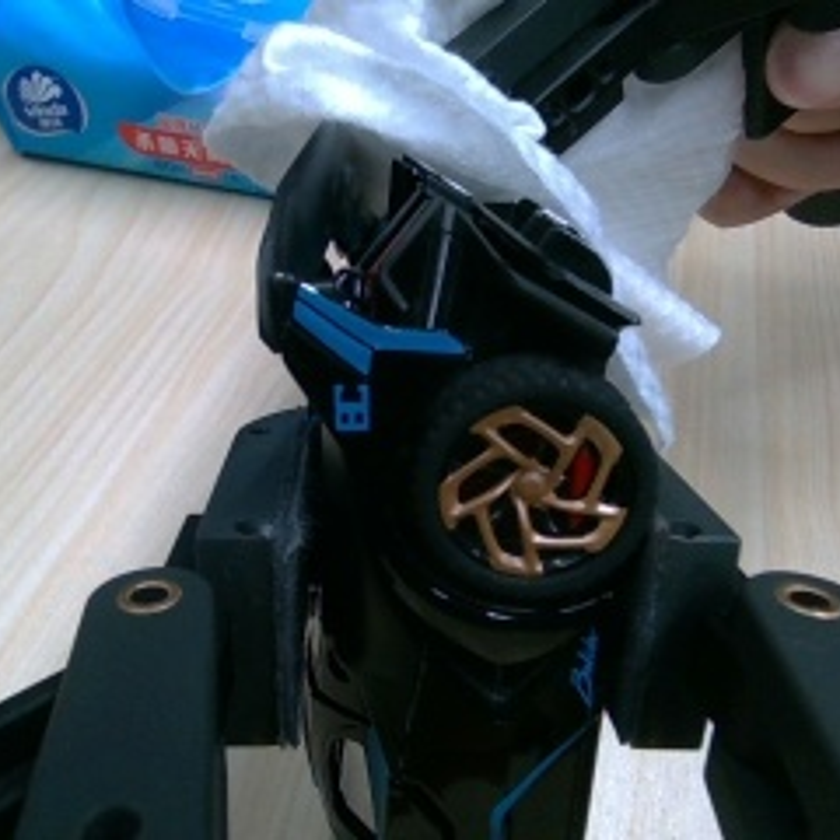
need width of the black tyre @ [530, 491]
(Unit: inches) 1.0 inches.
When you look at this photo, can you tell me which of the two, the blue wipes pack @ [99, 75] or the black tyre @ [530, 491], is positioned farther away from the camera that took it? The blue wipes pack.
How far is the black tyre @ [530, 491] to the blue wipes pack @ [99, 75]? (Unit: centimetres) 27.5 centimetres.
